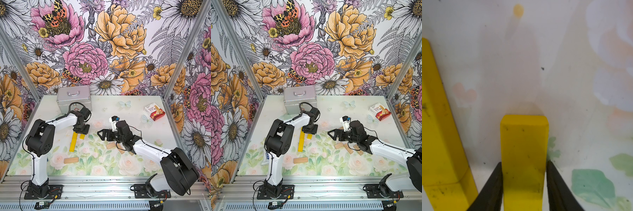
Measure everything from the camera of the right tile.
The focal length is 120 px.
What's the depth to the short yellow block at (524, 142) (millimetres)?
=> About 76 mm.
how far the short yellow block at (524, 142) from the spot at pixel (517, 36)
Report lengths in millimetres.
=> The distance is about 62 mm.
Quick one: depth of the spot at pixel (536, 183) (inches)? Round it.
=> Its depth is about 3 in.
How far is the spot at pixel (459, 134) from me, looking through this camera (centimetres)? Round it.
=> It's 9 cm away.
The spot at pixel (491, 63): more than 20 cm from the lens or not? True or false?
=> False.
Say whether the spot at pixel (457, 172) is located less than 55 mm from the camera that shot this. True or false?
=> False.
